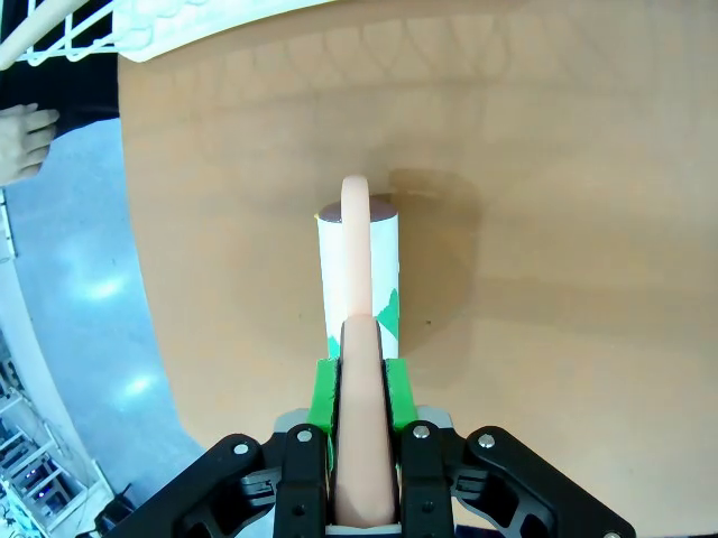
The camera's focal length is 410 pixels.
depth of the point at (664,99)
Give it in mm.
153

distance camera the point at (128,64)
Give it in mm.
268

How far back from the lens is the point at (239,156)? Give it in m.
0.257

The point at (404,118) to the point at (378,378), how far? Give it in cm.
14.8

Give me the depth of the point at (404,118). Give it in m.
0.211

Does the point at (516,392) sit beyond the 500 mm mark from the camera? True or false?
false

